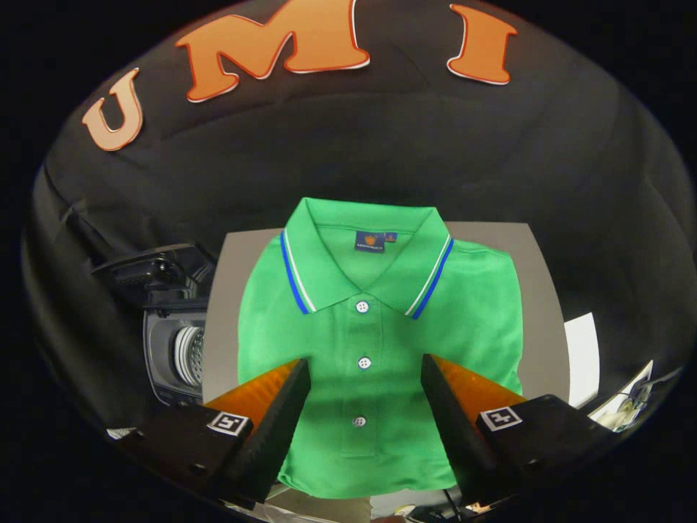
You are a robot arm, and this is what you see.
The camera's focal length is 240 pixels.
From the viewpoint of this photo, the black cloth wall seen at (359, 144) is 501 mm away.
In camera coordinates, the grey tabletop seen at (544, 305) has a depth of 192 mm.
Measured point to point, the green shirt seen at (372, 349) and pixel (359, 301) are 47 mm apart.
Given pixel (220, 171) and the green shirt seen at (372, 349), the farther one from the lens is pixel (220, 171).
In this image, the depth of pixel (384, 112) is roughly 413 mm.
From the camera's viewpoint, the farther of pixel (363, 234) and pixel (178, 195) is pixel (178, 195).
